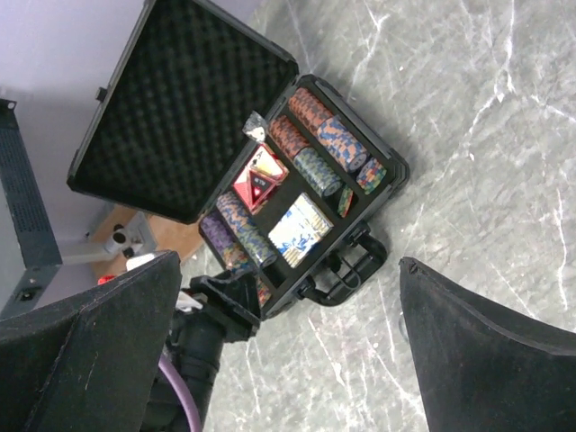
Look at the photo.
Judging by depth only, is the spot at pixel <229, 189> nearer to the viewer than the spot at pixel <538, 59>? No
What is the depth value of the spot at pixel <363, 121>? Roughly is fine. Looks like 518 mm.
How far is the spot at pixel <466, 21> from where the picture was taken? Roughly is fine. 468 mm or so.
which one closer to camera, the spot at pixel <338, 144> or the spot at pixel <259, 278>? That would be the spot at pixel <338, 144>.
Distance, the spot at pixel <538, 59> to the spot at pixel <259, 278>? Roughly is fine. It comes to 464 mm.
